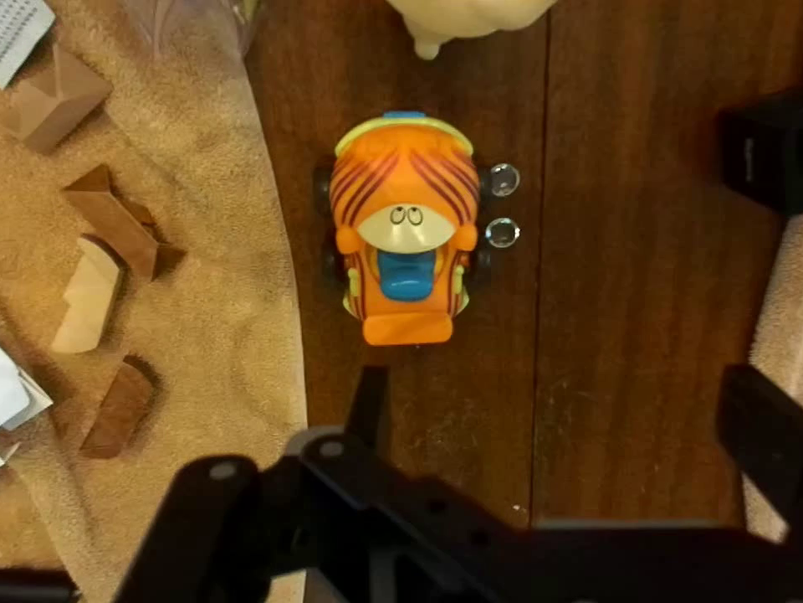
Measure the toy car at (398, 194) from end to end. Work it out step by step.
True size ≈ 12.1 cm
Opposite edges: (392, 113), (411, 344)
Size in pixels = √((411 - 392)² + (344 - 113)²) = 232 px
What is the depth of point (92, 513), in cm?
43.0
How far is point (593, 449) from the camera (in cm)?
45.6
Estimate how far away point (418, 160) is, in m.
0.293
